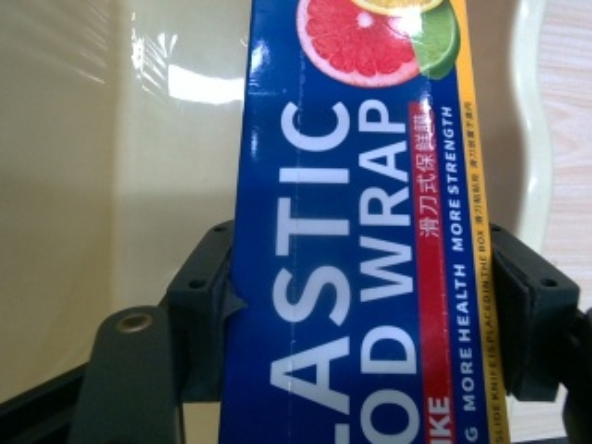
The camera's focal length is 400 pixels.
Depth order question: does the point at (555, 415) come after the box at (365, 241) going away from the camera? Yes.
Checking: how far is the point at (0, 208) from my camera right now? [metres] Looks like 0.128 metres.
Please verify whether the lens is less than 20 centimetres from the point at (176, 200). No.
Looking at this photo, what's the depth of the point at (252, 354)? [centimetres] Its depth is about 7.9 centimetres.
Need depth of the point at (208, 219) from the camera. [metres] 0.250 metres or so.
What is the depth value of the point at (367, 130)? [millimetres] Somewhere near 91 millimetres.
